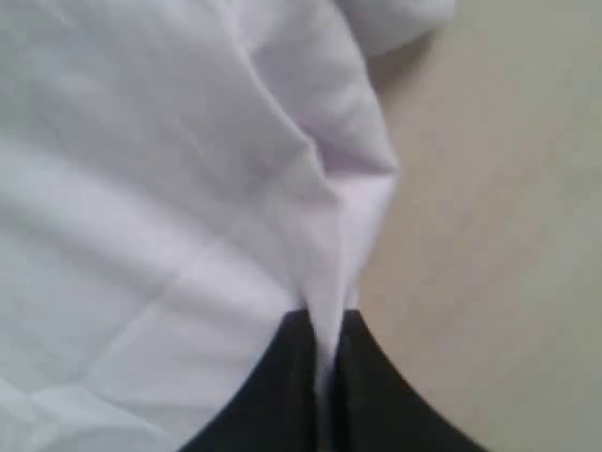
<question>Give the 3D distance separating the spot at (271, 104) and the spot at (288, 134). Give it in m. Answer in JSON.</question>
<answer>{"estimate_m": 0.007}</answer>
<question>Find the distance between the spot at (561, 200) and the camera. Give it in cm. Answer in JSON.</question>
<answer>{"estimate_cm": 11.2}</answer>
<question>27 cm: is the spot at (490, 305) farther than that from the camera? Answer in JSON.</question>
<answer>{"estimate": false}</answer>
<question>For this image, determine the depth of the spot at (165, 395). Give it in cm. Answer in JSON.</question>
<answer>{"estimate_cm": 13.7}</answer>
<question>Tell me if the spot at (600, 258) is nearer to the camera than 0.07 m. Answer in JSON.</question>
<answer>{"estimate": false}</answer>
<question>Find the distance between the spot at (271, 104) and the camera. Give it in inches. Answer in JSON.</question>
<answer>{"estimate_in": 4.2}</answer>
